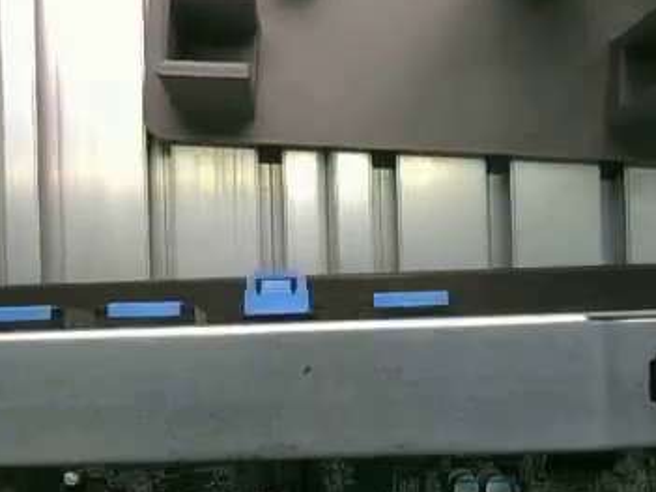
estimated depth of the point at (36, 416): 9 cm
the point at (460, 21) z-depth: 27 cm
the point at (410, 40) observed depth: 26 cm
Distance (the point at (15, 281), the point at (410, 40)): 16 cm
